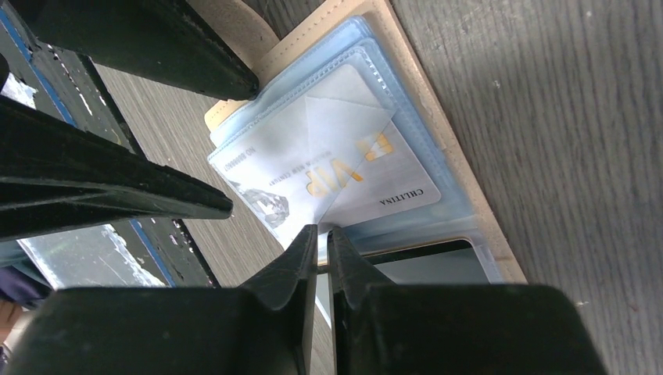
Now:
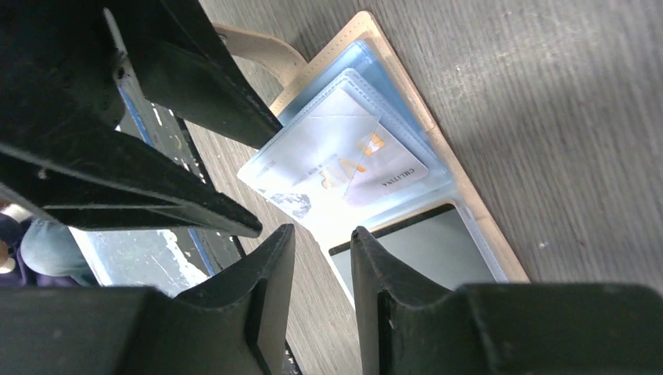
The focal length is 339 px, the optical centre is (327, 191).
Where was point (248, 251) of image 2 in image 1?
[211, 265]
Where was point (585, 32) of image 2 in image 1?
out of view
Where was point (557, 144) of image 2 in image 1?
[624, 195]
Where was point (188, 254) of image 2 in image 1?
[141, 260]
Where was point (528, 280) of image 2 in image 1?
hidden
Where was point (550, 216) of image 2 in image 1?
[598, 275]
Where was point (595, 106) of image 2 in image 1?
out of view
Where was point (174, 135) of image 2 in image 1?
[109, 129]
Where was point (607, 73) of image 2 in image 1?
out of view
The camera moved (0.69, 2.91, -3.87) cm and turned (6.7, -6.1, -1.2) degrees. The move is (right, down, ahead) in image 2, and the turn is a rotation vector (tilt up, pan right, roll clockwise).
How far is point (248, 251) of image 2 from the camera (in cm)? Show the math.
Match in image 1: (211, 265)
Lens distortion: small
With the camera's turn undone = (211, 265) rotated by (-6.7, 6.1, 1.2) degrees = (245, 303)
Shift in y = 303 - 251 = 52 px
Pixels from centre = 303 - 191 = 112 px
Depth = (focal length * move down - pixels from centre * move ahead) / shift = (339 * 2.91 - 112 * (-3.87)) / 52 = (986.49 - (-433.44)) / 52 = 1419.93 / 52 = 27.3 cm
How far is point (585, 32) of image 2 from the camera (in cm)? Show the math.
Match in image 1: out of view, so can't triangulate
Depth by eye ~ 10.2 cm
